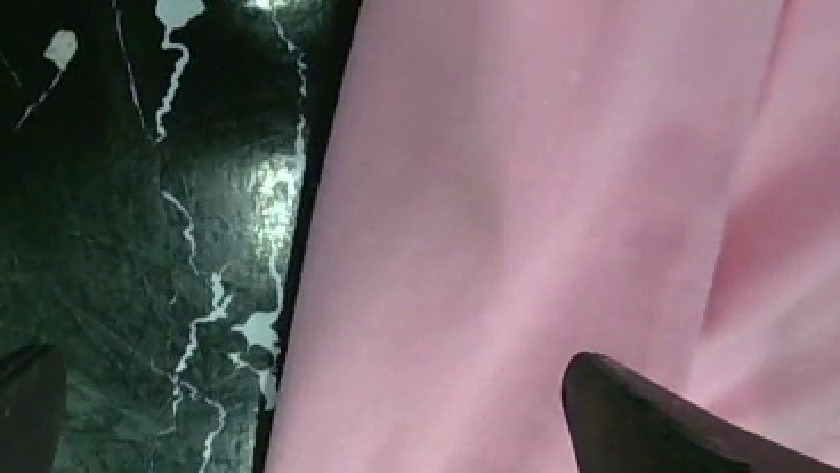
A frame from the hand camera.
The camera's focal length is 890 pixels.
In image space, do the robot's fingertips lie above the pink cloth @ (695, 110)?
no
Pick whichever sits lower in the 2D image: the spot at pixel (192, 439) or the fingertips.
the spot at pixel (192, 439)
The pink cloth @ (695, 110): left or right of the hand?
right
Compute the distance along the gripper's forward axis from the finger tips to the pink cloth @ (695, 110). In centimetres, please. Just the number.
5.4
